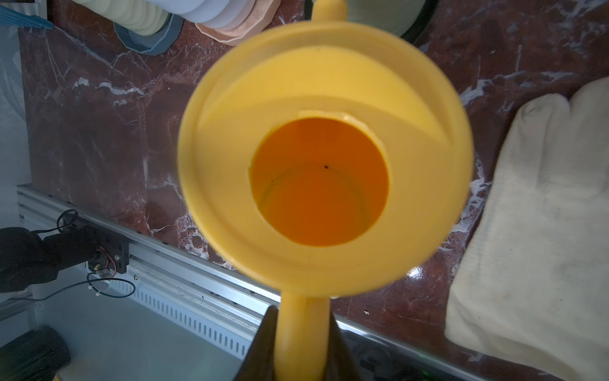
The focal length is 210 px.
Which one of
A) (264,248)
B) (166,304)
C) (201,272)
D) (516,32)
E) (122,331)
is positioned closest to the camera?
(264,248)

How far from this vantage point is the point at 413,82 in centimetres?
6.9

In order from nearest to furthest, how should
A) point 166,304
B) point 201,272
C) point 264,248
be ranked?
point 264,248
point 201,272
point 166,304

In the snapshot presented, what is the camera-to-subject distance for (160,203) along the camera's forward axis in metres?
0.37

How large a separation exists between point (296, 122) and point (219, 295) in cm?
35.3

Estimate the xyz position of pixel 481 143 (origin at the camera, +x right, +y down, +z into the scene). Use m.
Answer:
(0.178, -0.043, 0.206)

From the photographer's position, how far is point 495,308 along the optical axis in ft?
0.70

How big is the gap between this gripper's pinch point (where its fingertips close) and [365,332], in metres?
0.23

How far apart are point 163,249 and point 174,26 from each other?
328 mm

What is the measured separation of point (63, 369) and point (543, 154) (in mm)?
1061

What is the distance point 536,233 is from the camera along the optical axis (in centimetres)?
19.5

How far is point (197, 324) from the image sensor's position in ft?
1.23

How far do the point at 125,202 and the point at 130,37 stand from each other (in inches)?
10.31

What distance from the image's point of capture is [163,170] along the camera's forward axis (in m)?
0.36

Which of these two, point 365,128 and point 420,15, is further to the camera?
point 420,15

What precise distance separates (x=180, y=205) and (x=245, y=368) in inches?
13.82

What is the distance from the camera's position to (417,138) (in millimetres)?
66

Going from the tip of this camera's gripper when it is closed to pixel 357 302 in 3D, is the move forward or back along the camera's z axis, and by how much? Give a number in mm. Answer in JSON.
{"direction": "forward", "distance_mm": 174}

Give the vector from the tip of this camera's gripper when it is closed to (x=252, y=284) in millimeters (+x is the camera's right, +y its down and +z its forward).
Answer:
(-69, 80, 228)

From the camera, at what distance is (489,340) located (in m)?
0.21

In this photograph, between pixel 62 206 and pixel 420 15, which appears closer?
pixel 420 15

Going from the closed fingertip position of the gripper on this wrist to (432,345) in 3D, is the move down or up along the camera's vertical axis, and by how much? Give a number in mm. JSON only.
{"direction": "down", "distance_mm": 114}

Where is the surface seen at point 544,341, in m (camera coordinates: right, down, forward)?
(0.235, 0.132, 0.203)

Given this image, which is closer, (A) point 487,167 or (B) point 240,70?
(B) point 240,70

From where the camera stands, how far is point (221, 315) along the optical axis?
35.2cm

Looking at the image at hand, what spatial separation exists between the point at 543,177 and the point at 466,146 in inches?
8.10

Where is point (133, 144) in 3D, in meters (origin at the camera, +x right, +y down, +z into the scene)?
(-0.288, -0.076, 0.375)
